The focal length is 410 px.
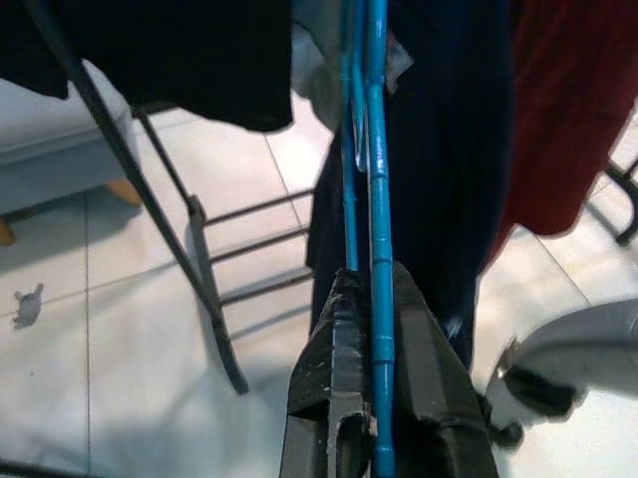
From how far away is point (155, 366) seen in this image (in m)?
0.82

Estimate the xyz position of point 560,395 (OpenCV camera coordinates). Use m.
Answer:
(0.276, 0.185, 0.465)

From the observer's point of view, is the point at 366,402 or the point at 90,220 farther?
the point at 90,220

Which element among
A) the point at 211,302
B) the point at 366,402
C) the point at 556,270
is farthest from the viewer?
the point at 556,270

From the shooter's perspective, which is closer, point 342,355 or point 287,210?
point 342,355

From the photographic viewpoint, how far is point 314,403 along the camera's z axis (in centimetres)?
6.3

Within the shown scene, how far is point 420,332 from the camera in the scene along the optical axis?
0.226 feet

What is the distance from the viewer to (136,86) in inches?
15.43

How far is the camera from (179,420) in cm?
75.9

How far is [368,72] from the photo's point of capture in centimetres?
9.7

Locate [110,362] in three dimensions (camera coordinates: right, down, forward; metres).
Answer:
(-0.438, 0.261, 0.828)

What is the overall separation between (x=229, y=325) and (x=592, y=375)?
647 millimetres

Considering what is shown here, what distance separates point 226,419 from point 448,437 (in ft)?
2.59

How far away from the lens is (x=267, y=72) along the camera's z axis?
358 mm

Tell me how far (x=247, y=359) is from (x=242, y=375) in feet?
0.21

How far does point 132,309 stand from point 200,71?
67.7cm

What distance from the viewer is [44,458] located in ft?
2.44

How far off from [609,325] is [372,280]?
16.48 inches

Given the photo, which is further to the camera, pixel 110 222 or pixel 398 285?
pixel 110 222

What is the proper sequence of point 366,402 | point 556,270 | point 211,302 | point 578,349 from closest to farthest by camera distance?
1. point 366,402
2. point 578,349
3. point 211,302
4. point 556,270

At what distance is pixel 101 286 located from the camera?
907 millimetres

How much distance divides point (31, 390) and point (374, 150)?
3.262ft

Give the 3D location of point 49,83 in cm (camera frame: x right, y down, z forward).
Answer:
(-25.4, -14.2, 37.3)
